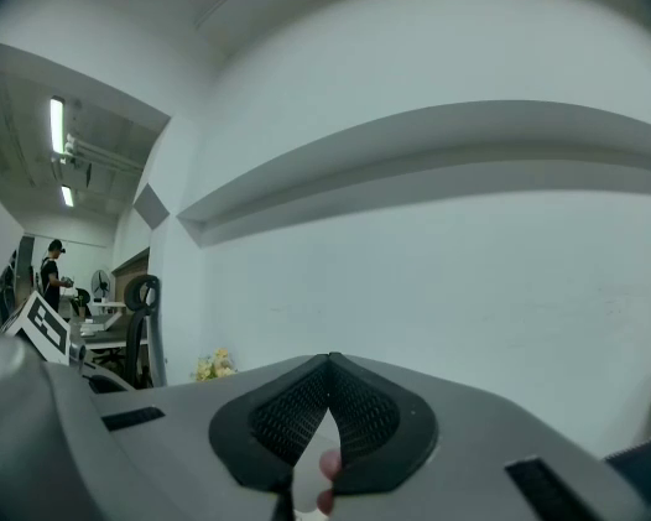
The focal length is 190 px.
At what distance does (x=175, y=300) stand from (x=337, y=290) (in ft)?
2.655

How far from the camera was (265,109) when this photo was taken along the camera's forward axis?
0.545m

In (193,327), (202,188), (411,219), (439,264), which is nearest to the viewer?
(439,264)

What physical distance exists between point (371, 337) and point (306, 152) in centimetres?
51.9

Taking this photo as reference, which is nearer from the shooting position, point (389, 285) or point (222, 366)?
point (389, 285)

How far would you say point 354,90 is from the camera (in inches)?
15.00

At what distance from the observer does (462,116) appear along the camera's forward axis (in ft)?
0.984

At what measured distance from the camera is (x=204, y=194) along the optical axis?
2.119ft

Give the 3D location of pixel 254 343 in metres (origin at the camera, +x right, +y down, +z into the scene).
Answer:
(-0.268, 0.311, 0.644)

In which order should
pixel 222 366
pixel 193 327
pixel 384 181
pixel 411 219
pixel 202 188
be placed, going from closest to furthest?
pixel 411 219 < pixel 384 181 < pixel 222 366 < pixel 202 188 < pixel 193 327

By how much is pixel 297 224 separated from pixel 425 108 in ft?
1.567

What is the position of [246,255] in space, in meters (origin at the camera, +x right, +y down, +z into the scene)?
(-0.314, -0.020, 0.715)

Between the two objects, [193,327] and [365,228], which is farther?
[193,327]

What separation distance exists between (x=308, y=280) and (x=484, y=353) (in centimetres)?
50.8

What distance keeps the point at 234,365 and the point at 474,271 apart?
35.32 inches

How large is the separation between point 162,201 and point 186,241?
0.240 metres

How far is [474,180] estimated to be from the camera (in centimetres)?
38.0

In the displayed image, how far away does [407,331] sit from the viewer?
1.375 ft

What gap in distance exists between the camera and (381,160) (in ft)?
1.624

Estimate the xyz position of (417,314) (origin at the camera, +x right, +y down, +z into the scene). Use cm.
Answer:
(22.3, 13.2, 41.4)

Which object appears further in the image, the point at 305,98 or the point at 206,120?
the point at 206,120

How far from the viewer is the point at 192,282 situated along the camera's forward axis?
848mm

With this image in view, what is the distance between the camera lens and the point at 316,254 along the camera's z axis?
0.567m
